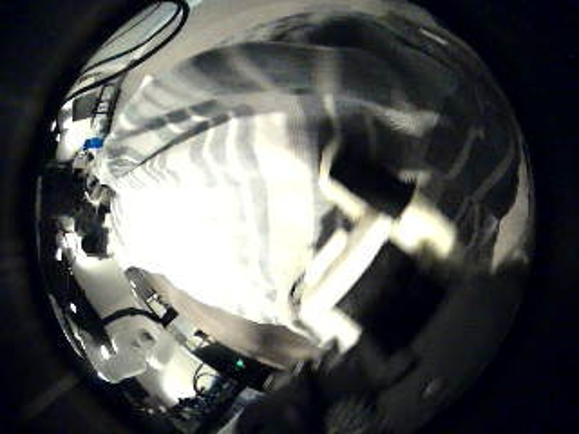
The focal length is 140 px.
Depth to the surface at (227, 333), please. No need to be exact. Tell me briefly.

Maybe 21cm.

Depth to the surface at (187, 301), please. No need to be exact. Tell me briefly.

Maybe 22cm.

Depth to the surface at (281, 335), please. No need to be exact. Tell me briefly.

Maybe 15cm.

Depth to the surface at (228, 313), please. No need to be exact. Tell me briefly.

Maybe 17cm.

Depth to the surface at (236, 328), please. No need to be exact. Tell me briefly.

Maybe 18cm.

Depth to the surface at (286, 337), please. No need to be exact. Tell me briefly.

Maybe 15cm.

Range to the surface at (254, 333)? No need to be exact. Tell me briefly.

17cm.

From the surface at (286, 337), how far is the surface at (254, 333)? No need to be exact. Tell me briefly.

approx 6cm

